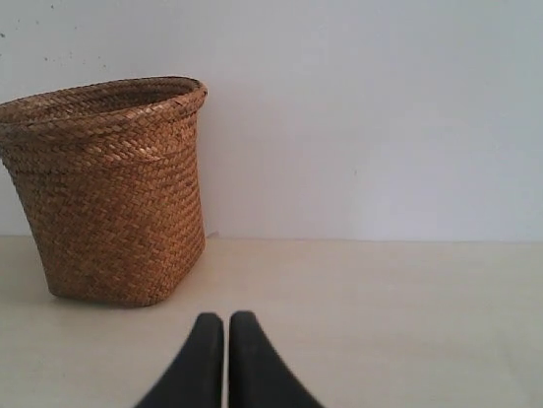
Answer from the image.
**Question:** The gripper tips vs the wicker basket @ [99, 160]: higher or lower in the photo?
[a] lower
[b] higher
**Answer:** [a]

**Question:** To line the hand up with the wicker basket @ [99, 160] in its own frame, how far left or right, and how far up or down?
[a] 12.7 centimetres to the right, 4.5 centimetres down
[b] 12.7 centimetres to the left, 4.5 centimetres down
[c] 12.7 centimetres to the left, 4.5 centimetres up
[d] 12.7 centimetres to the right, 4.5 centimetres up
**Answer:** [b]

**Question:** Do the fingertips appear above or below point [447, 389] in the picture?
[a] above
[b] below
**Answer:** [a]

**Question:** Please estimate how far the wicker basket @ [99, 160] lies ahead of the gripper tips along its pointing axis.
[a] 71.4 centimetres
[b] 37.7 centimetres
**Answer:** [b]

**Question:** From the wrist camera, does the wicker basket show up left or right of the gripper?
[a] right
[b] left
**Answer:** [b]

